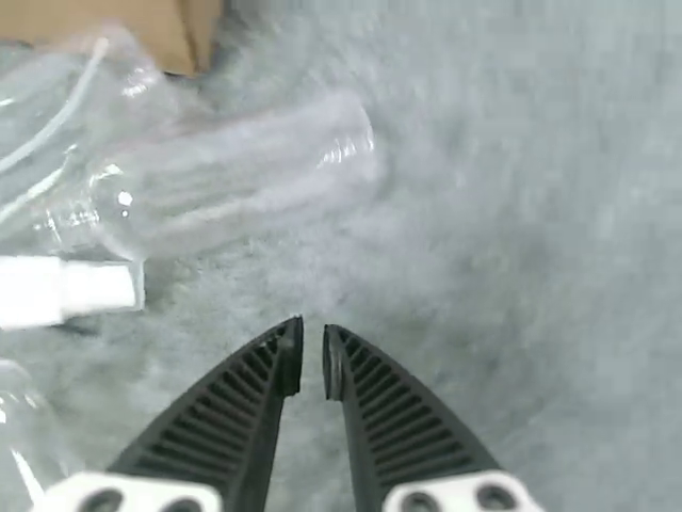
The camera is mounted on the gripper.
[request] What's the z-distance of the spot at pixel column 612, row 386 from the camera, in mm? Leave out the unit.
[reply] 200
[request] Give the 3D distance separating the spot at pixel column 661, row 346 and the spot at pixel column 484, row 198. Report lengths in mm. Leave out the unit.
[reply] 101
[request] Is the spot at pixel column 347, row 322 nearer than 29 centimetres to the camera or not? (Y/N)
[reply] Y
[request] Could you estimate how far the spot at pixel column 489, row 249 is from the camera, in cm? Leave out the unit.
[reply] 21.2
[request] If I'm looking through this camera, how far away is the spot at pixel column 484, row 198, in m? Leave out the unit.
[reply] 0.220
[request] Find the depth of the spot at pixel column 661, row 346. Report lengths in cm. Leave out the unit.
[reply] 21.3
